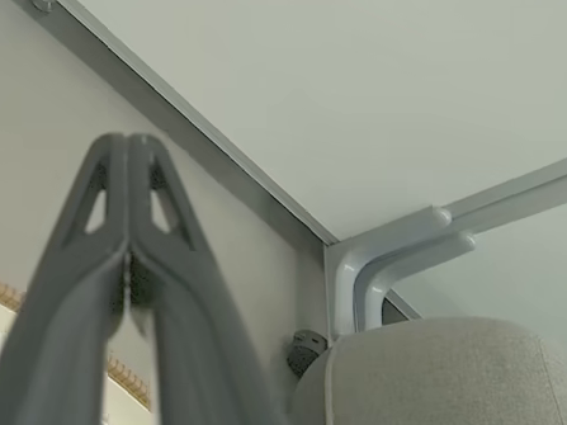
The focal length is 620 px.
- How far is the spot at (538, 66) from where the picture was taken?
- 75 centimeters
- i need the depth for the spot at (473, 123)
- 81 centimeters
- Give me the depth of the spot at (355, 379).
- 73 centimeters
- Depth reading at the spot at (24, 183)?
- 62 centimeters
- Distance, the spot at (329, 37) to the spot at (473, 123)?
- 21 centimeters
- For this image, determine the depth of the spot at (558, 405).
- 65 centimeters
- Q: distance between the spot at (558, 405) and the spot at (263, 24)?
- 46 centimeters
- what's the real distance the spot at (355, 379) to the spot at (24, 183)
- 41 centimeters
